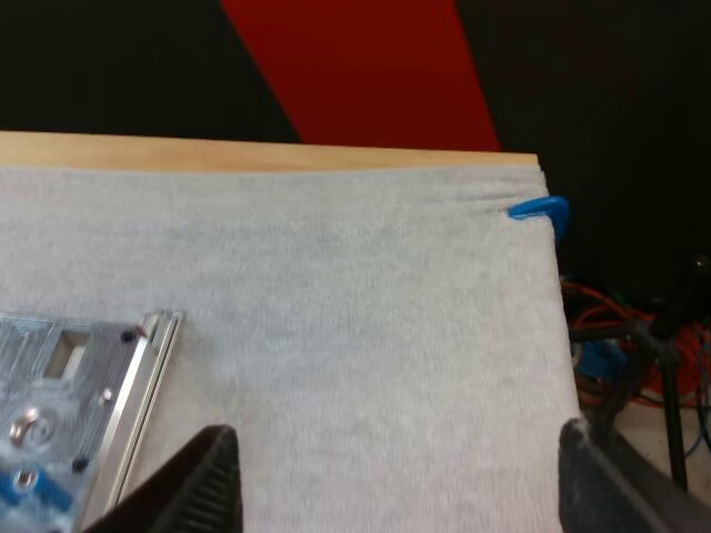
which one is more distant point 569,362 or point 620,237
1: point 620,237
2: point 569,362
1
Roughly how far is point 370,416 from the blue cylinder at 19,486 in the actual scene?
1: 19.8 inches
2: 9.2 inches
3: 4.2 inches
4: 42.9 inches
2
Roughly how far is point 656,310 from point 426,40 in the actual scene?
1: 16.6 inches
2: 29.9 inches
2
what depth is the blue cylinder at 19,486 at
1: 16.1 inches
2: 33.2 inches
1
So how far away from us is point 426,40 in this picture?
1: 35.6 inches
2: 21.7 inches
1
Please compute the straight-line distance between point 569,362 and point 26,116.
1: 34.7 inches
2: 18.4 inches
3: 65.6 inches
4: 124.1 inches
1
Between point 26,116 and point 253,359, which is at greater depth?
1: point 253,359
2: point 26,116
2
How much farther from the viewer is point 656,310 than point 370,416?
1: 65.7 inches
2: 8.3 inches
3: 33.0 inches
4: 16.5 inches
3
